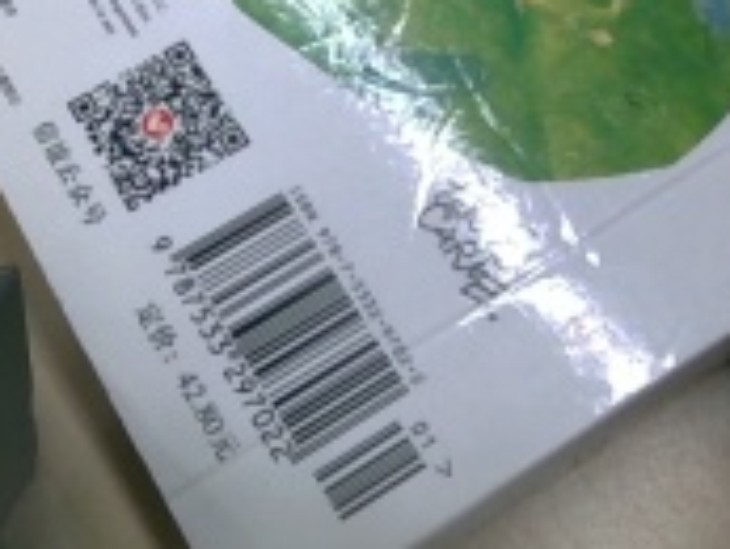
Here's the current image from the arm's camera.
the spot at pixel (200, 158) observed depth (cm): 11.6
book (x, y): (394, 171)
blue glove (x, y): Blue glove not visible
